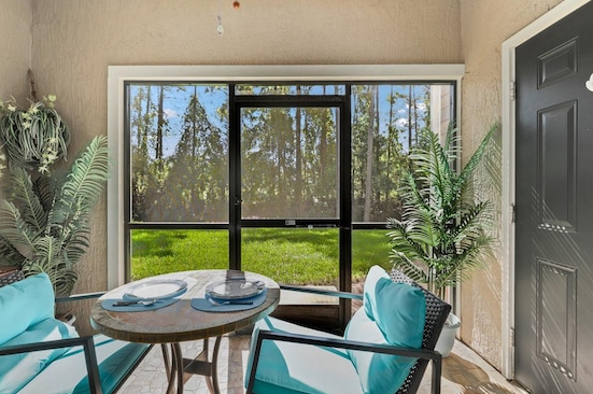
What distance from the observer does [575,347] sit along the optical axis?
160 centimetres

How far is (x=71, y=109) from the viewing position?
2552mm

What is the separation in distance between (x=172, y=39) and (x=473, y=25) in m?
2.42

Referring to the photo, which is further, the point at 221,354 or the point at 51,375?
the point at 221,354

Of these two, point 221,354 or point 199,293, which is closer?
point 199,293

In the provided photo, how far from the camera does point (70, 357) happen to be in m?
1.44

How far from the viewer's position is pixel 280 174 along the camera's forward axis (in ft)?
8.65

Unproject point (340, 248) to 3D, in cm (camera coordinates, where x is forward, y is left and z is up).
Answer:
(265, -38, -44)

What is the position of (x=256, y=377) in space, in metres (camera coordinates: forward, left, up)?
(1.30, 0.17, -0.77)

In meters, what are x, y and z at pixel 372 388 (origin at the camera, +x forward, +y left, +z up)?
(1.19, -0.30, -0.74)

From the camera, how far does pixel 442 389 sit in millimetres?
1942

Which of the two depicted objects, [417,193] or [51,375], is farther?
[417,193]

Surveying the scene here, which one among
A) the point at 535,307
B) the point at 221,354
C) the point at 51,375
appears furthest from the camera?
the point at 221,354

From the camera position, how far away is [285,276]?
2.67 meters

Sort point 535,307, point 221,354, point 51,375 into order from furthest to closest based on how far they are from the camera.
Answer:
point 221,354 > point 535,307 > point 51,375

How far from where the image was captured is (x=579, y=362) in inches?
62.1

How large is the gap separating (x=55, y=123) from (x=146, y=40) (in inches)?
38.9

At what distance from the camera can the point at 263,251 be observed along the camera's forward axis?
265 cm

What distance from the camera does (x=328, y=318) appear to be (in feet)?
8.79

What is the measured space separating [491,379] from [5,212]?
3.72 metres

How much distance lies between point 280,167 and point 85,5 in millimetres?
2114

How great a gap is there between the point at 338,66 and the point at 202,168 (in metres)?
1.43

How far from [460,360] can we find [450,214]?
3.53 ft
